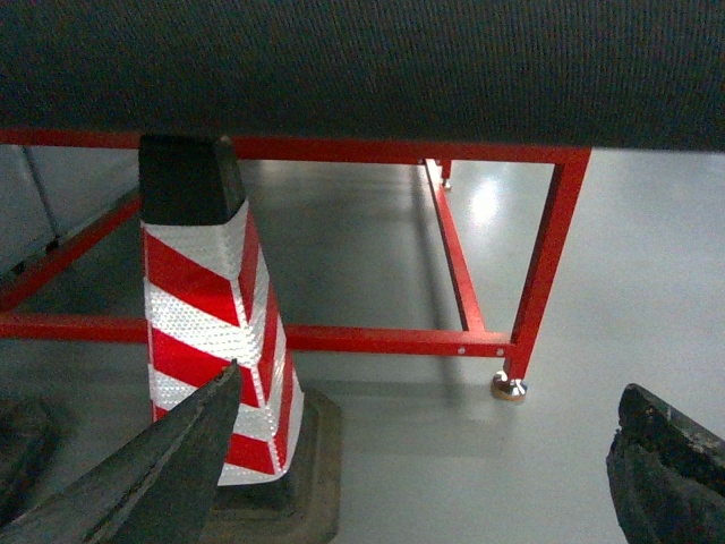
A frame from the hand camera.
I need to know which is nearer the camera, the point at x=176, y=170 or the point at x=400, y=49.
point at x=400, y=49
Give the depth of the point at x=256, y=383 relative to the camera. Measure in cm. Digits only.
61.4
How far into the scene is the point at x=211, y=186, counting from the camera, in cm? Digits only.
50.7
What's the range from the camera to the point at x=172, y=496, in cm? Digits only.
7.5
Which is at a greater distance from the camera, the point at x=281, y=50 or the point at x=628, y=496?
point at x=281, y=50
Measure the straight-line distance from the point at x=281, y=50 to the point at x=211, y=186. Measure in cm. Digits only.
42.2
